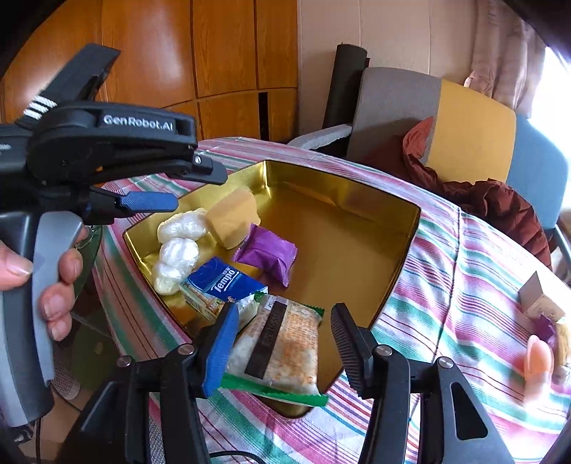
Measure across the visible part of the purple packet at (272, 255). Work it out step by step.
Actual size ≈ 5.5 cm
Endpoints: (243, 241), (291, 265)
Size in pixels = √((291 − 243)² + (265 − 241)²) = 54 px
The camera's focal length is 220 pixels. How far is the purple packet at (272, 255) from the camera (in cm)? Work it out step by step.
Distance = focal length × actual size / size in pixels = 220 × 5.5 / 54 = 22.4 cm
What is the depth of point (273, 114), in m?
1.092
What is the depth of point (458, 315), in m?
0.182
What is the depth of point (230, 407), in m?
0.134
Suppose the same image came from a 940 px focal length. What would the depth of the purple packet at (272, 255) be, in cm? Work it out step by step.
Distance = focal length × actual size / size in pixels = 940 × 5.5 / 54 = 95.7 cm
